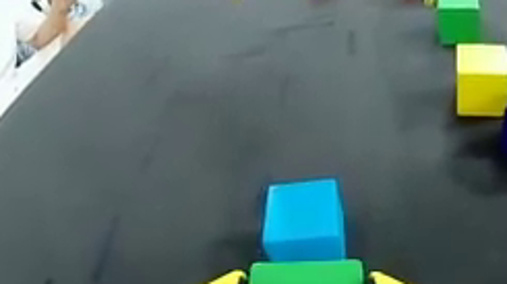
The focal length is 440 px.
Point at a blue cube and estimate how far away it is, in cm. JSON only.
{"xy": [301, 218], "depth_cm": 17.3}
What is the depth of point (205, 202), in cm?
23.1
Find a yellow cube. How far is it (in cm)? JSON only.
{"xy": [481, 63], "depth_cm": 22.8}
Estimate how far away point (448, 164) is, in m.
0.218
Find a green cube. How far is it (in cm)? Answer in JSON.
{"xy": [458, 5], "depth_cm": 28.4}
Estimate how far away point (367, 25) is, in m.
0.349
